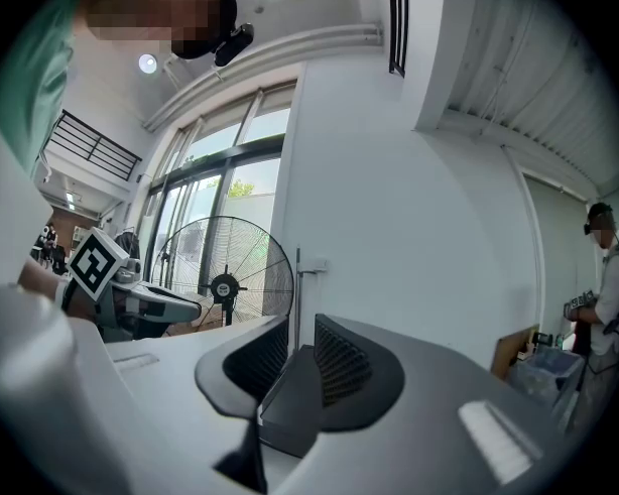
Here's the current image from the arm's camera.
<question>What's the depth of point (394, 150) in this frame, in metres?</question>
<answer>I'd estimate 0.967 m.</answer>
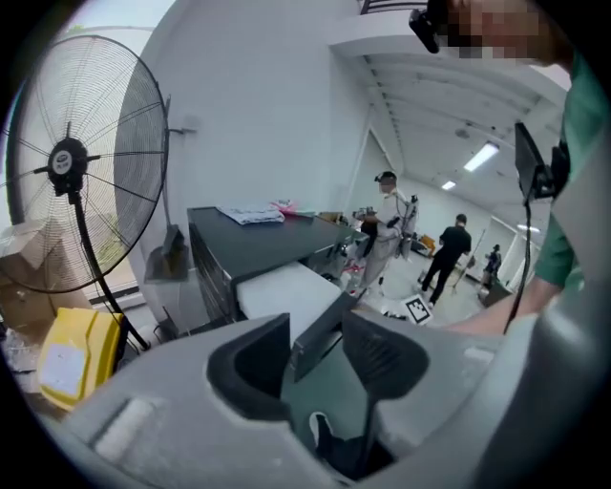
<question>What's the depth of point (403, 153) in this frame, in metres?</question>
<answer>I'd estimate 3.273 m.</answer>
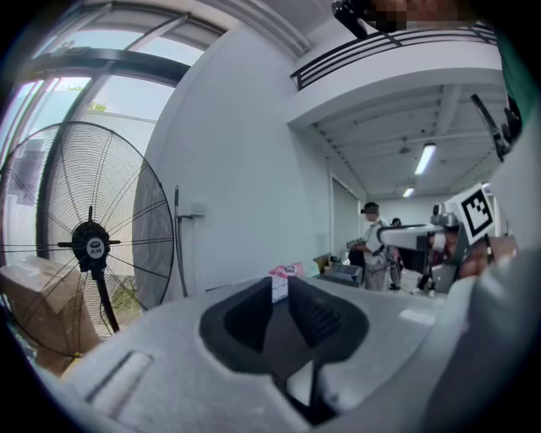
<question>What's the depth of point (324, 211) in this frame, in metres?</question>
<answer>I'd estimate 1.917 m.</answer>
